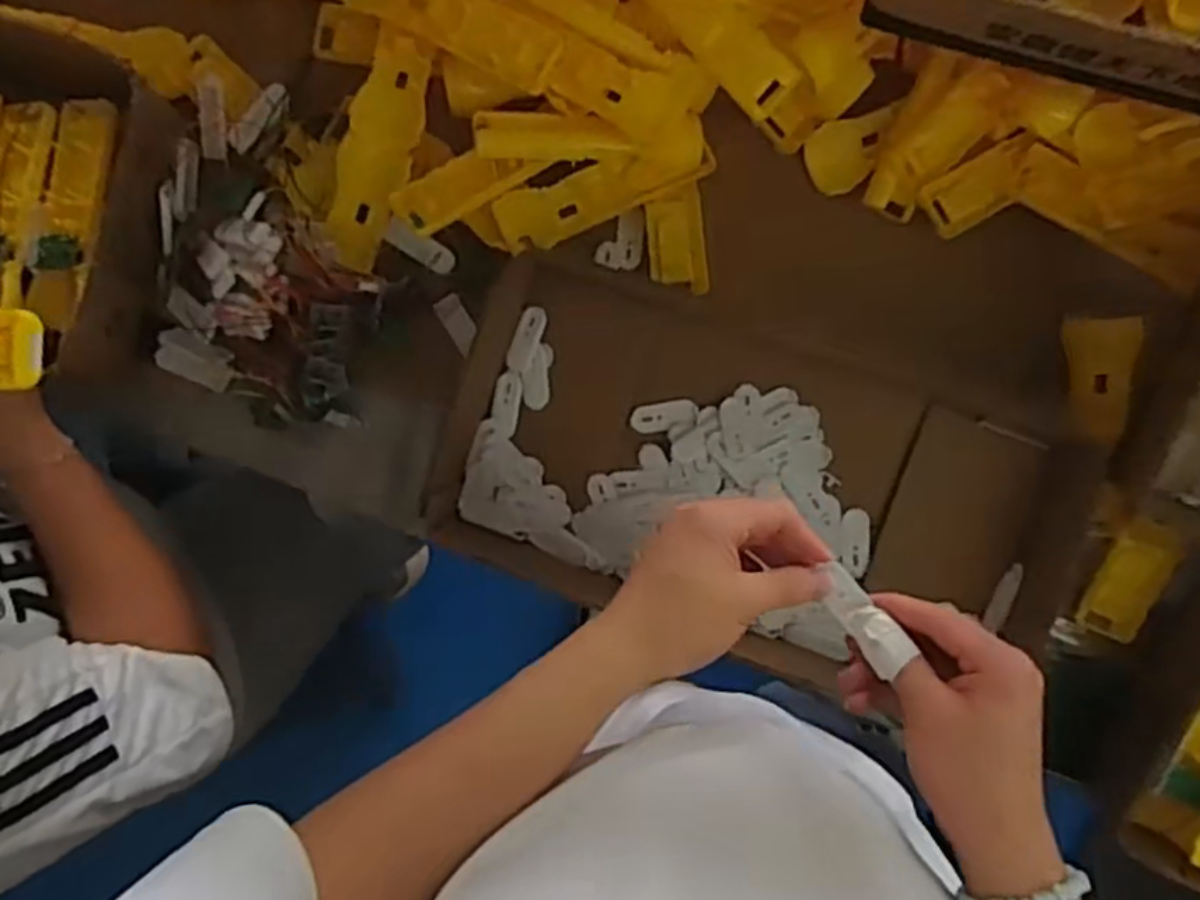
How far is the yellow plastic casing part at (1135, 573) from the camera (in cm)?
65.6
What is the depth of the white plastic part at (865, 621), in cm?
47.5
